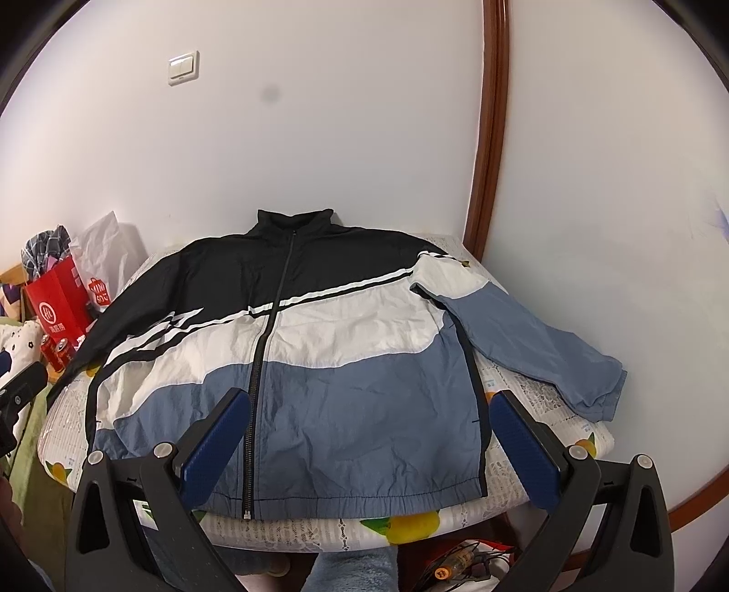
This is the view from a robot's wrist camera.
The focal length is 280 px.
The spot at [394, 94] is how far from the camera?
Approx. 572 millimetres
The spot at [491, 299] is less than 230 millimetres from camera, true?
No
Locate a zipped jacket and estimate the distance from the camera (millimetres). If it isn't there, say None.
[318, 345], 372 millimetres
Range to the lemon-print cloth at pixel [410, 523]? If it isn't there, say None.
Approx. 202 millimetres
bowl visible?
No
